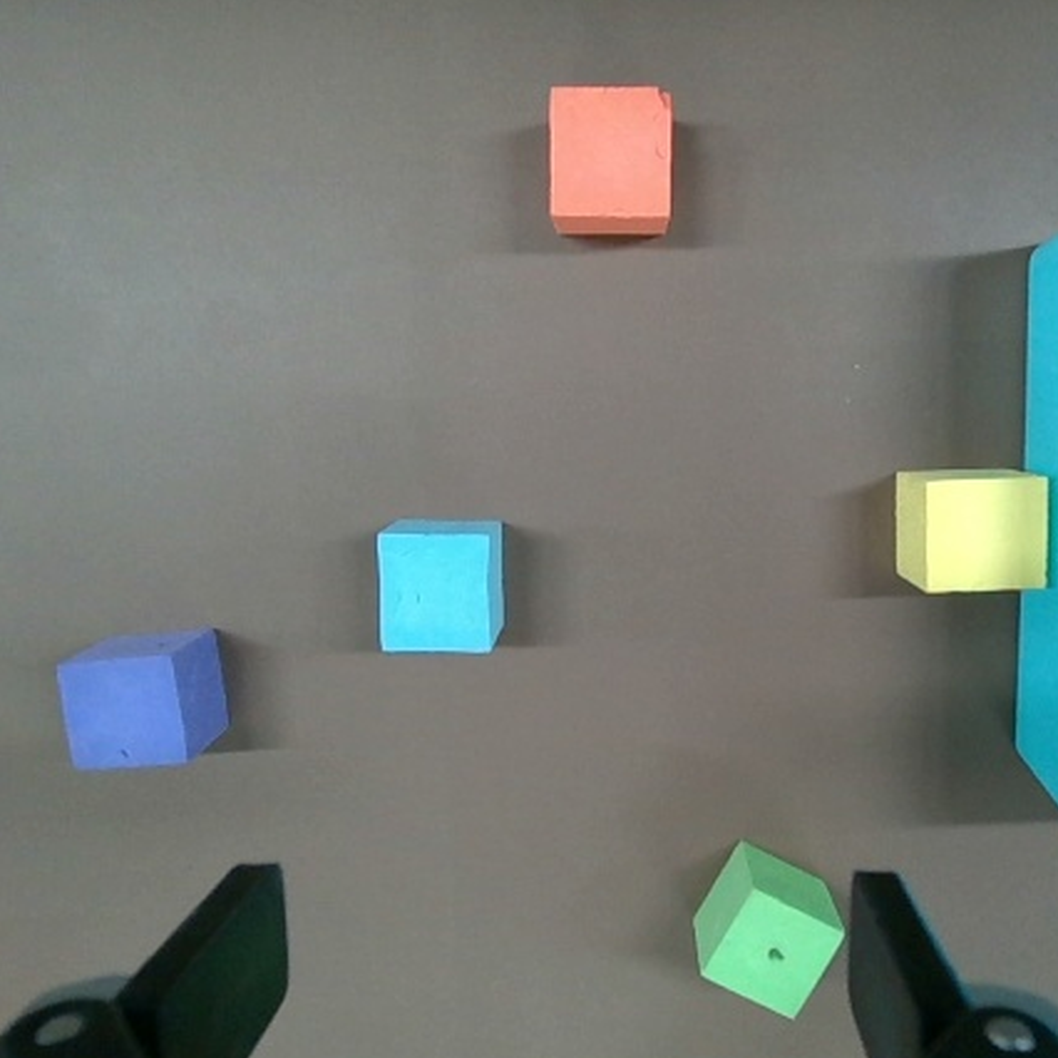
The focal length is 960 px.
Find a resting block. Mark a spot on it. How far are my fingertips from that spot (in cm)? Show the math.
Where the fingertips would meet: at (576, 892), depth ~ 16.4 cm
Resting block: at (768, 930), depth ~ 53.0 cm
Ahead = object depth - fingertip depth = 53.0 - 16.4 = 36.6 cm
Right of the fingertips ~ 8.2 cm
Down from the fingertips ~ 15.5 cm
Total distance = sqrt(ahead**2 + right**2 + down**2) = sqrt(36.6**2 + 8.2**2 + 15.5**2) = 40.6 cm
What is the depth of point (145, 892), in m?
0.586
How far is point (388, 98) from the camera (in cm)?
51.9
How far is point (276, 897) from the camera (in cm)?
14.8
